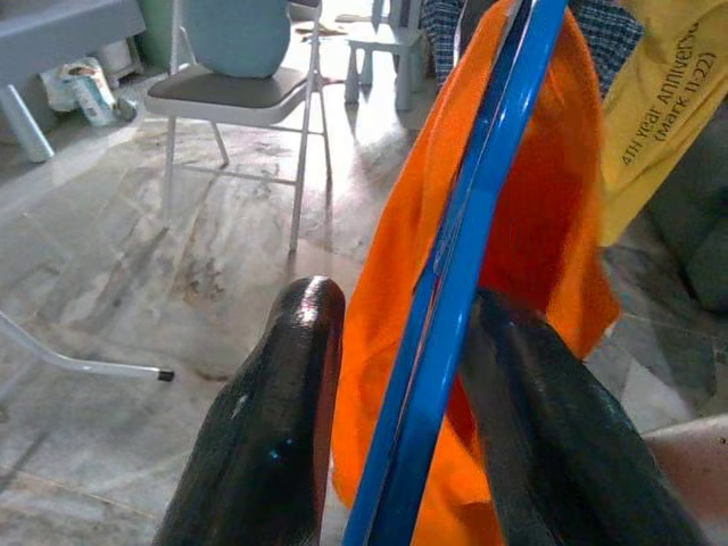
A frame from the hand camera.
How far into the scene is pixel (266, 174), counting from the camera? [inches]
65.4 in
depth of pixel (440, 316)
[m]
0.080 m
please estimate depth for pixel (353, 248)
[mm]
1382 mm
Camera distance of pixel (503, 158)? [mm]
89 mm
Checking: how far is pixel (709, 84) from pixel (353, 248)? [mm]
902 mm
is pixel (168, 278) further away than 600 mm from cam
yes
